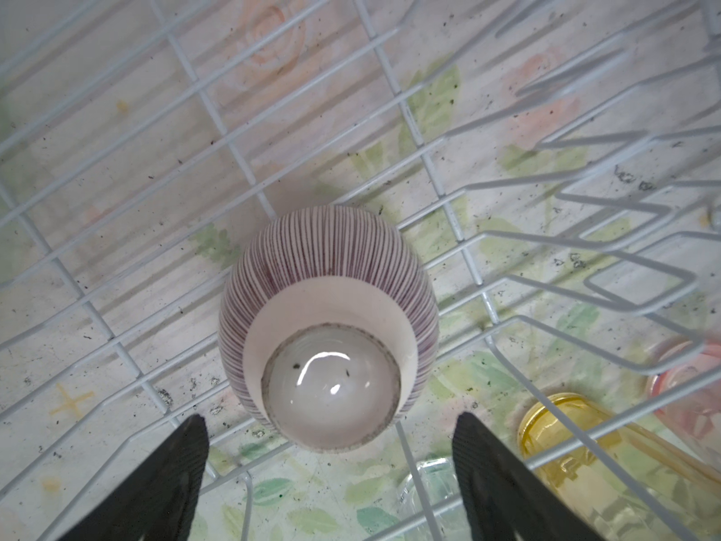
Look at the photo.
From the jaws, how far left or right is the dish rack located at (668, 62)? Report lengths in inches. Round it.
7 in right.
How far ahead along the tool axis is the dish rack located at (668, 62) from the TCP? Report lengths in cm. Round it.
Around 13 cm.
